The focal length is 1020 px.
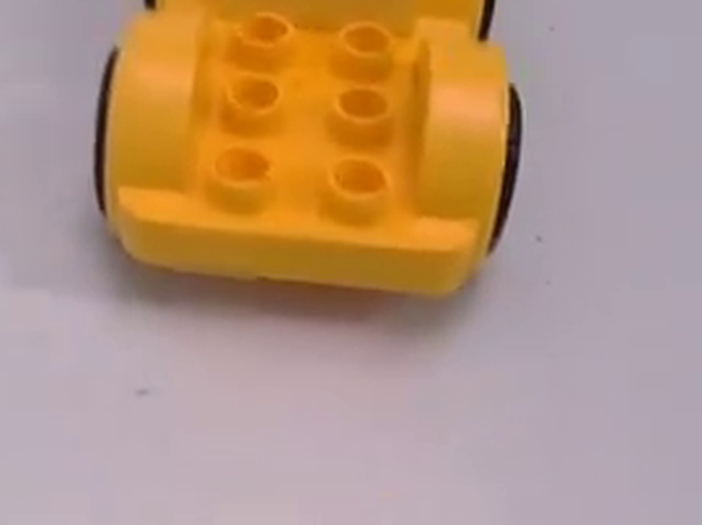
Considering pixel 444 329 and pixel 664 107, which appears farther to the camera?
pixel 664 107

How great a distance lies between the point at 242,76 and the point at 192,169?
0.061 ft

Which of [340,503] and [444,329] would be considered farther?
[444,329]

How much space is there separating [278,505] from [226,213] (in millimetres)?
41

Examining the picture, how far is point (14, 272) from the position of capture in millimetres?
155

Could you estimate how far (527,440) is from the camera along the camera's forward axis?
14.7cm

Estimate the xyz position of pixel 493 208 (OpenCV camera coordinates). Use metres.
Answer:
(0.019, -0.007, 0.146)

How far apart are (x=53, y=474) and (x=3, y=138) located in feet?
0.227

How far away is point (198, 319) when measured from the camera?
6.05 inches

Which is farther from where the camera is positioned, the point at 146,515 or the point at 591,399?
the point at 591,399

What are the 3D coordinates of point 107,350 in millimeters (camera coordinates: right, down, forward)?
(-36, 13, 148)

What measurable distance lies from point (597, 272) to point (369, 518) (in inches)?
2.41

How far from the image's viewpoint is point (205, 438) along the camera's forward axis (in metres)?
0.140

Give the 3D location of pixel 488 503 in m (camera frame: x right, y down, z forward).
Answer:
(0.019, 0.033, 0.139)

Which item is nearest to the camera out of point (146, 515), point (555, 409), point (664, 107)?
point (146, 515)

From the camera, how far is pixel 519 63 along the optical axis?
20.6 cm

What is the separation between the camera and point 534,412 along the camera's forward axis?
0.494 feet

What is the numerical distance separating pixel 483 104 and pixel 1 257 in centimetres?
7.7

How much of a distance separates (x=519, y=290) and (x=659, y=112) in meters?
0.057

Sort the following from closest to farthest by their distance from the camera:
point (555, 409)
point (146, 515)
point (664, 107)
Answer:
point (146, 515)
point (555, 409)
point (664, 107)

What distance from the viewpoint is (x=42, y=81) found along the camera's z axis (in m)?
0.186

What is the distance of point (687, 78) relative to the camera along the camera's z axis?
0.687 feet

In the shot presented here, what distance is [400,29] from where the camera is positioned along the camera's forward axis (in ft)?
0.559
